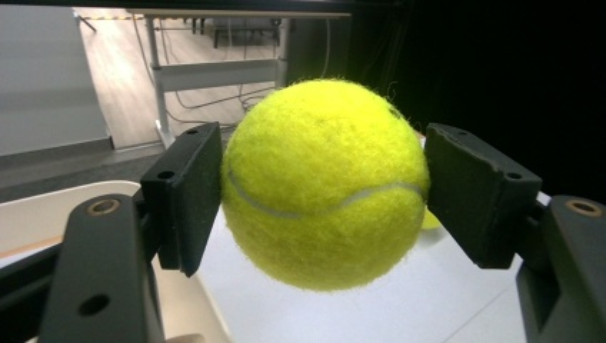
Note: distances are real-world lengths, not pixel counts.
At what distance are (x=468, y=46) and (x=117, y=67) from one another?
8.681 feet

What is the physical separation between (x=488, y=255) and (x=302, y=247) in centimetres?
5.1

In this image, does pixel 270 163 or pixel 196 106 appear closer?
pixel 270 163

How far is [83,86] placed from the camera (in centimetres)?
139.5

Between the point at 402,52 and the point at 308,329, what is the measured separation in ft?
5.07

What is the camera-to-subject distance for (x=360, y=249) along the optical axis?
0.292 ft

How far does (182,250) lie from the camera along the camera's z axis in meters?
0.08

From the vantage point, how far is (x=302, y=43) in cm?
207.4

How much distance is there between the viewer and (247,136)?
97mm

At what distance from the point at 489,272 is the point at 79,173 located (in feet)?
5.43

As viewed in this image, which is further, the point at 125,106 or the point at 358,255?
the point at 125,106

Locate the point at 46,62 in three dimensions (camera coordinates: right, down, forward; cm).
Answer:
(-106.1, -45.3, 127.8)

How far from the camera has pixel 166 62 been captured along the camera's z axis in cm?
279.4

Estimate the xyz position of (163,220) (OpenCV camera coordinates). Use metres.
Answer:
(-0.035, 0.013, 0.079)

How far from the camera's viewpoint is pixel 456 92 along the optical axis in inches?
53.74

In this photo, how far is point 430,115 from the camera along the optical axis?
1510 mm

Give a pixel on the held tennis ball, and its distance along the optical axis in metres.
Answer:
[325,180], 0.085 metres

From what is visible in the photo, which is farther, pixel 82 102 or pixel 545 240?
pixel 82 102
